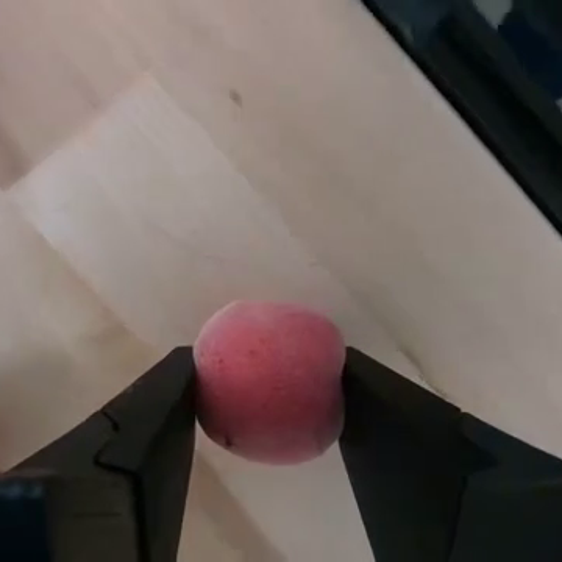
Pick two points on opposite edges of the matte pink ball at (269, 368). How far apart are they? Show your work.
True span ≈ 3.0 cm
Edge pixels: (269, 303), (269, 462)
Span in pixels = 462 − 303 = 159 px
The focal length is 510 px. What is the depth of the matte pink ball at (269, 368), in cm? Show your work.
Distance from the camera = focal length × true span / span in pixels = 510 × 3.0 / 159 = 9.6 cm
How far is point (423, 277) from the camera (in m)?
0.123
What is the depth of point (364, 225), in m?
0.122
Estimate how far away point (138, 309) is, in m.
0.116
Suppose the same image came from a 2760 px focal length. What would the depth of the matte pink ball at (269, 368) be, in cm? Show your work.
Distance from the camera = focal length × true span / span in pixels = 2760 × 3.0 / 159 = 52.1 cm
